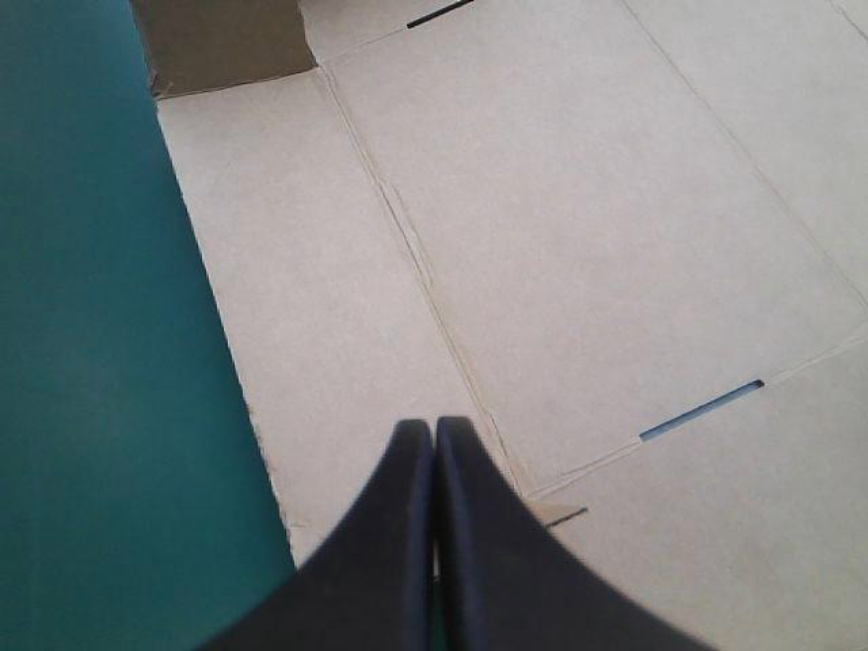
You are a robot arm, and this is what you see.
L/R of the board seen at (610, 244) w.r.t. gripper: right
